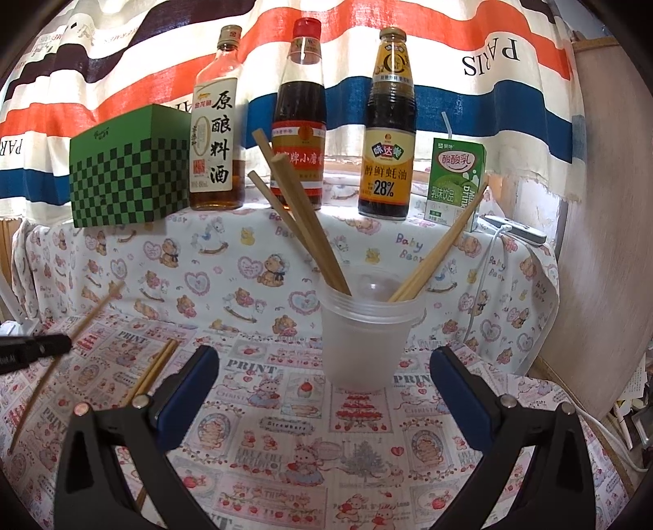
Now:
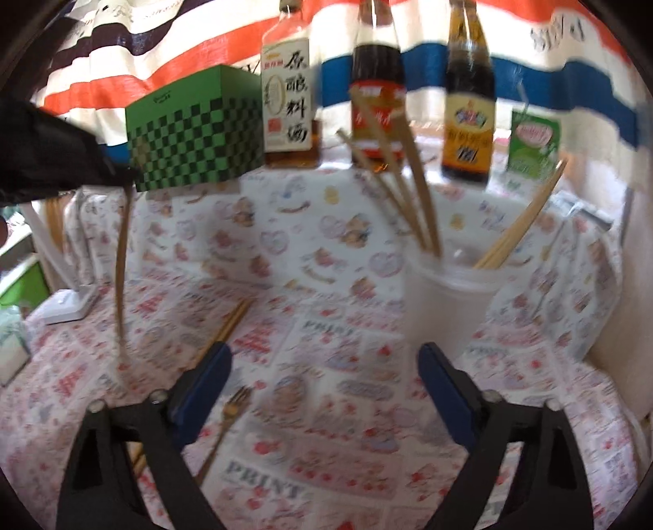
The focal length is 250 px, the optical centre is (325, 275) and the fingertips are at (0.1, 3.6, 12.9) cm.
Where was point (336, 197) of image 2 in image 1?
[252, 238]
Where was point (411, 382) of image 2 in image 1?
[332, 416]
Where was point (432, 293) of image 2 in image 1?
[344, 329]
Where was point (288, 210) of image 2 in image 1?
[209, 251]
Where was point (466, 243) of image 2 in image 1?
[383, 276]
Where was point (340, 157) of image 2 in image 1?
[261, 197]
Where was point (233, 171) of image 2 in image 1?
[158, 212]
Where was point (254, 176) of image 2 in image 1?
[178, 217]
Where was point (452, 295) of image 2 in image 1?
[364, 329]
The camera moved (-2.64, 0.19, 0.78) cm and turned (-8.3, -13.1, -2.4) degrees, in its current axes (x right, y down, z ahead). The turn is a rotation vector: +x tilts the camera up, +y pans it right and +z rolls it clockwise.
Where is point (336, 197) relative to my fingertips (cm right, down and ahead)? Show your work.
In image 1: (252, 238)
Lens distortion: too large to triangulate
Depth ≈ 24.2 cm
Right of the camera ≈ 1.1 cm
Down from the camera ≈ -7.8 cm
Offset = (right, down, depth) - fingertips = (1.1, -7.8, 24.2) - (0.1, 3.6, 12.9) = (1.0, -11.4, 11.3) cm
Between the fingers? no
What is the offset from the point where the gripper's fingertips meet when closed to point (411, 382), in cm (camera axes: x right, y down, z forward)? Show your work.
In image 1: (332, 416)
Lens distortion: too large to triangulate
Depth ≈ 19.1 cm
Right of the camera ≈ 7.4 cm
Down from the camera ≈ 9.2 cm
Offset = (right, down, depth) - fingertips = (7.4, 9.2, 19.1) - (0.1, 3.6, 12.9) = (7.3, 5.6, 6.2) cm
Between the fingers? no
